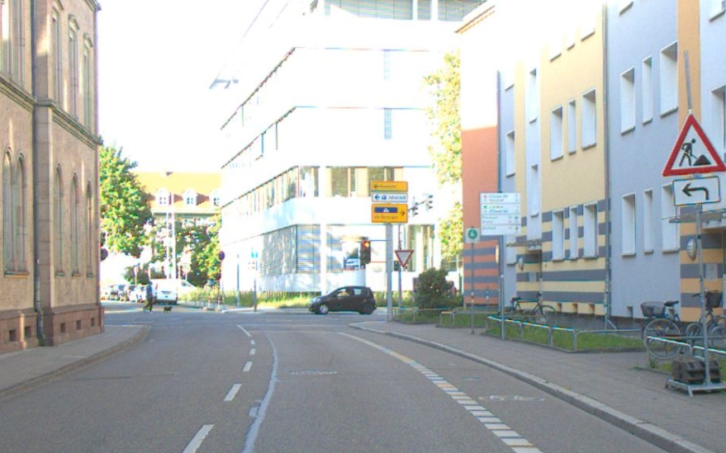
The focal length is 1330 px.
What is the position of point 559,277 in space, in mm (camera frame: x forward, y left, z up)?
(38081, -5624, -1407)

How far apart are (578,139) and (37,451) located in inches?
1004

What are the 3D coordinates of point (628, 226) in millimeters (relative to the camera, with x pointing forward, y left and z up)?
(31861, -6357, -5)

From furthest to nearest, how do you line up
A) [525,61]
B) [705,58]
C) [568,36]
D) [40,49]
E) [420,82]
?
[420,82] → [525,61] → [568,36] → [40,49] → [705,58]

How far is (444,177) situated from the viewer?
3115 inches

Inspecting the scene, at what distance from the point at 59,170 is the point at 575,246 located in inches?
558

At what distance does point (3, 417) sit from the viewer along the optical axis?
53.5 feet

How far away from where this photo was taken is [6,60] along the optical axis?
31665 millimetres

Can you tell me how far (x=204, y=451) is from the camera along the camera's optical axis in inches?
465

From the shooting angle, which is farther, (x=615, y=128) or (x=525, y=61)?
(x=525, y=61)

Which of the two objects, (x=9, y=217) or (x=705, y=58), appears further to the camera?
(x=9, y=217)

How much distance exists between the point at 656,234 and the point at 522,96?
1375cm

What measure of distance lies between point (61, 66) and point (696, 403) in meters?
25.5

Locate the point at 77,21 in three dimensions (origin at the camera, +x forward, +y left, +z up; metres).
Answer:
(39.13, 8.31, 5.67)

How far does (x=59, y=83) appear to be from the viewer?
121 feet

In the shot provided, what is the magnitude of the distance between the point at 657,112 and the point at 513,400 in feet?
43.9

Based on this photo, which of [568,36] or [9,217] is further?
[568,36]

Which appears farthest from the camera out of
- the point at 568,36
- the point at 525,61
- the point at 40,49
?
the point at 525,61

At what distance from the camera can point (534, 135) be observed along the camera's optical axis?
1614 inches

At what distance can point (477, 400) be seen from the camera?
17.0m

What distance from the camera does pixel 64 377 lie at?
23.5 meters

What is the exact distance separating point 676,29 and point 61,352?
15213 mm

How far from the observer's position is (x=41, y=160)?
3414 cm
